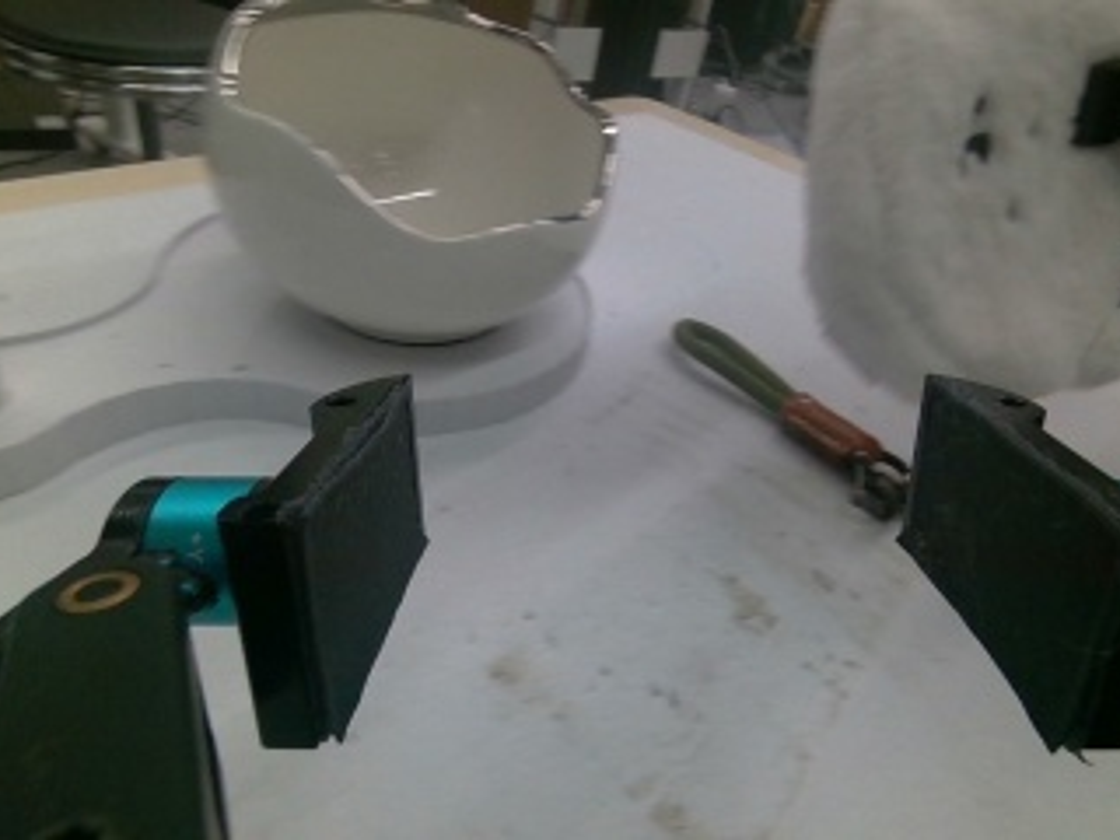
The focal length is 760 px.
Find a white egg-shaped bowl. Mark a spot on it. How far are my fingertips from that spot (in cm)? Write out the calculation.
Where the fingertips would meet: pixel (663, 470), depth ~ 11.4 cm
White egg-shaped bowl: pixel (411, 145), depth ~ 31.4 cm
Forward = object depth - fingertip depth = 31.4 - 11.4 = 20.0 cm
Right of the fingertips ~ -8.7 cm
Down from the fingertips ~ -12.1 cm
Total distance = sqrt(forward**2 + right**2 + down**2) = sqrt(20.0**2 + (-8.7)**2 + (-12.1)**2) = 24.9 cm
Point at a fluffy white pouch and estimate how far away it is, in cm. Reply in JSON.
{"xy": [971, 218], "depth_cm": 22.7}
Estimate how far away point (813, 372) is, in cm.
34.8
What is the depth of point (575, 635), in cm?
20.7
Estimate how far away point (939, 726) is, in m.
0.21
